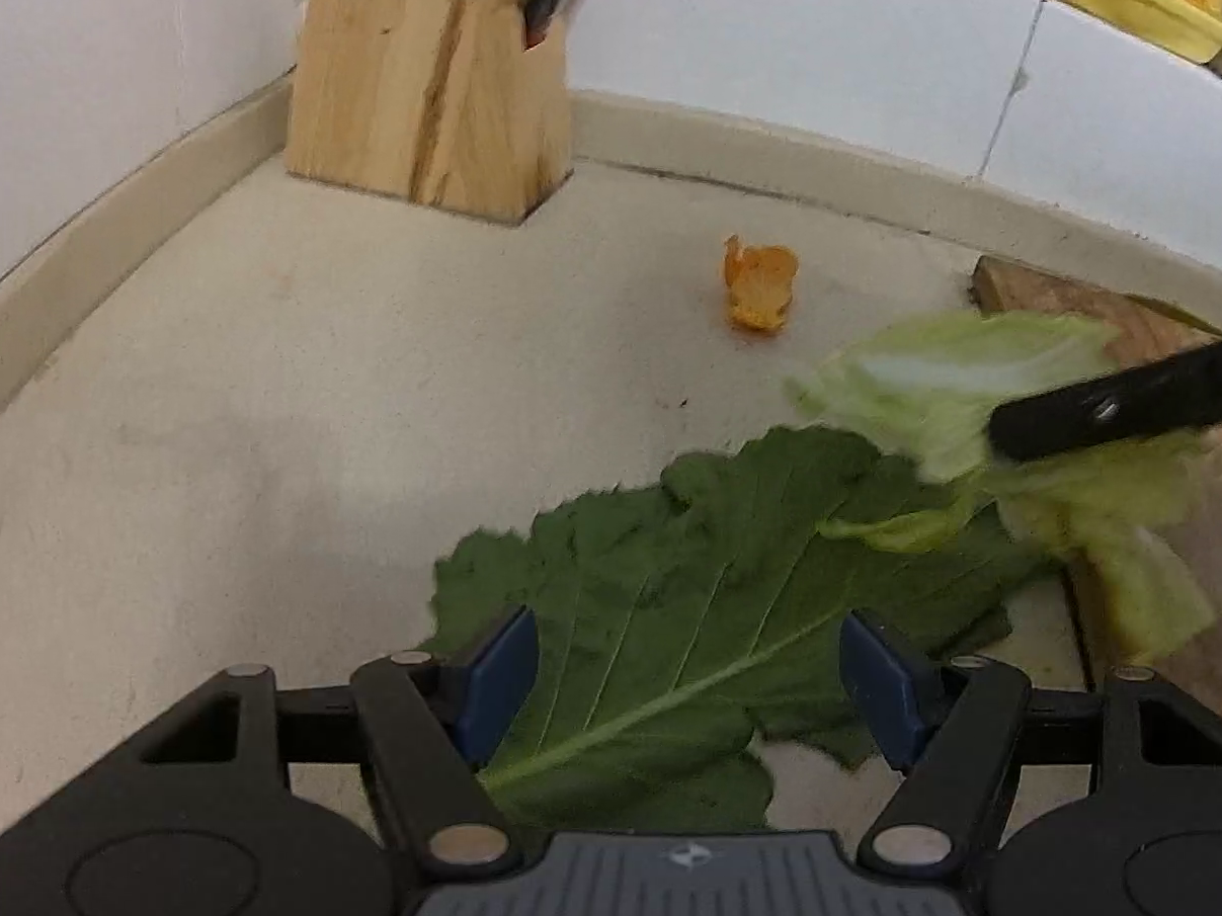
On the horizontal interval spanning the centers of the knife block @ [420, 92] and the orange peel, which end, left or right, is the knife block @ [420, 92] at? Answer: Left
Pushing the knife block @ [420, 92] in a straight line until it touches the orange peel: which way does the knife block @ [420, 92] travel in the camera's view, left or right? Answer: Right
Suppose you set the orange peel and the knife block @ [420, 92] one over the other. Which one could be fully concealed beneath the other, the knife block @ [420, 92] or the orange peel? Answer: The orange peel
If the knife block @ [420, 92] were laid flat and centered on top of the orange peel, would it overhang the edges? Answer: Yes
